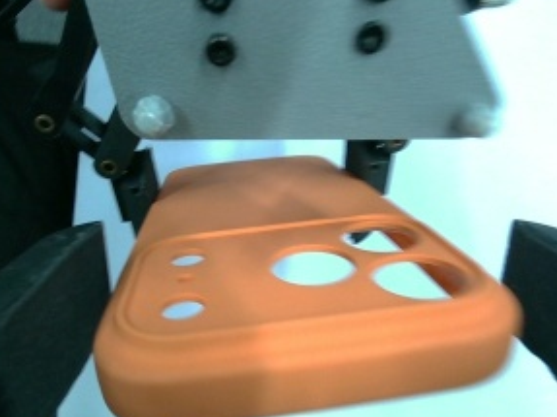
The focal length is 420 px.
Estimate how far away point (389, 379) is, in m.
0.07
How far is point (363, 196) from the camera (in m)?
0.12
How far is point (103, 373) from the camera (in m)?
0.06
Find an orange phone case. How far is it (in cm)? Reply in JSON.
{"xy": [288, 348], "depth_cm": 6.4}
